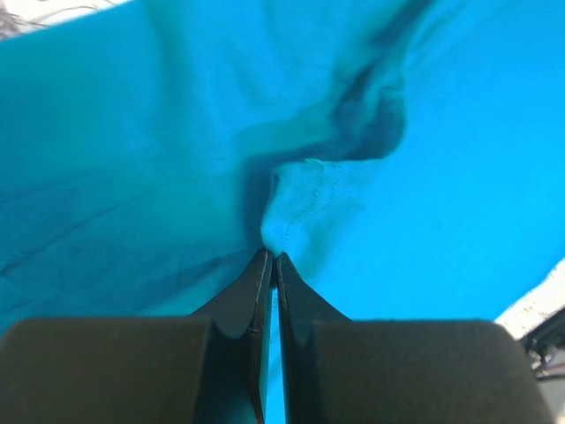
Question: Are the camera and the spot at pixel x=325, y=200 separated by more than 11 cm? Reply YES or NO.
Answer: YES

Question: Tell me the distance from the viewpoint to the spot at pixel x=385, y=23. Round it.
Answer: approx. 14 cm

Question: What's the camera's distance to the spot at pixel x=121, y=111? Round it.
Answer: approx. 11 cm

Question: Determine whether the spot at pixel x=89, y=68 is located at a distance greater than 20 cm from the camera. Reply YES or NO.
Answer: NO

